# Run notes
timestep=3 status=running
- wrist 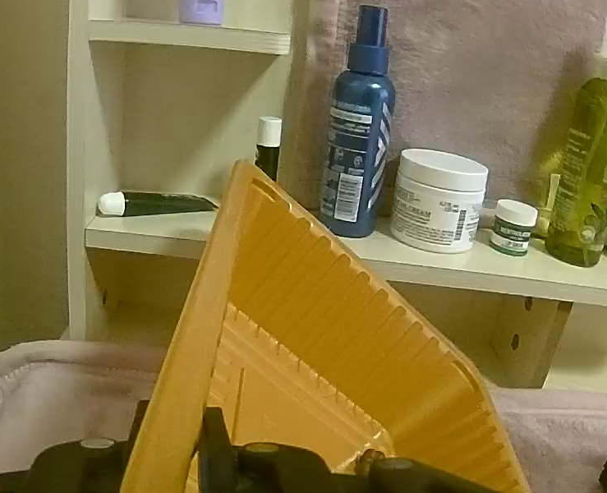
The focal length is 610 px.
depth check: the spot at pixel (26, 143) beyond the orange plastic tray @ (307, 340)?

Yes

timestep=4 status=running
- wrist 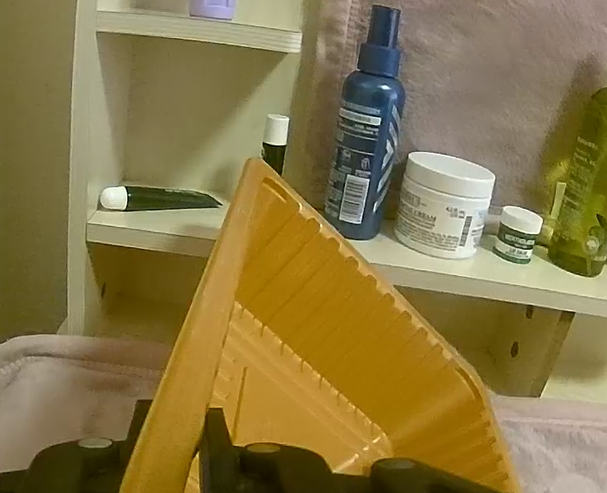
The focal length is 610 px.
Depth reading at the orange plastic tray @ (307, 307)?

33.4cm

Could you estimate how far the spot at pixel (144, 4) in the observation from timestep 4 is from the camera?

39.9cm

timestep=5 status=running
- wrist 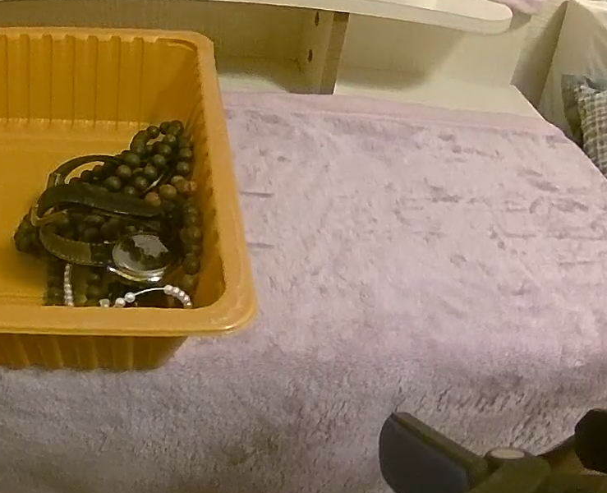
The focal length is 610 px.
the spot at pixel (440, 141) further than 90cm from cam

No

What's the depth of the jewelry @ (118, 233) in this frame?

28.1cm

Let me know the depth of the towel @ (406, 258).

36.8cm

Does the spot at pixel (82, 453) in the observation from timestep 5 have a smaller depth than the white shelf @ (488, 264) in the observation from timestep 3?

Yes

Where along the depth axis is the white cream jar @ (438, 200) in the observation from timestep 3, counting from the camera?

40.3cm

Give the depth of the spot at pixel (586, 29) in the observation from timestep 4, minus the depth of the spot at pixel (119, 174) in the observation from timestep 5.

10.5cm

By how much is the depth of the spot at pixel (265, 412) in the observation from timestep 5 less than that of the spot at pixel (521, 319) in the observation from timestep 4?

16.3cm

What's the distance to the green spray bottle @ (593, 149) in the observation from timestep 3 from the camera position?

40.9cm

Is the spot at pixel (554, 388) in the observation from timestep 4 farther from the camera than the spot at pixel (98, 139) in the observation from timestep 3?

Yes

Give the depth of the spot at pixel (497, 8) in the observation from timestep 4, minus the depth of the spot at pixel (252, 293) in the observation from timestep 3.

7.3cm

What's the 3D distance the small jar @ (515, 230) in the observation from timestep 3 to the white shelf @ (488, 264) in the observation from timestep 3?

4.1cm

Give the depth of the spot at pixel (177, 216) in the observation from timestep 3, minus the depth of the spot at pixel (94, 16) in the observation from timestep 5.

-6.6cm

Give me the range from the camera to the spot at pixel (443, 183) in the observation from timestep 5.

44.1cm

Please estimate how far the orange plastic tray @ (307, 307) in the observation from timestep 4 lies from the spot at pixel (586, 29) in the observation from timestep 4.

30.4cm

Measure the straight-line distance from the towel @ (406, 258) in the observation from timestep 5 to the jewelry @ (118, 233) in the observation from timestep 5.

17.4cm

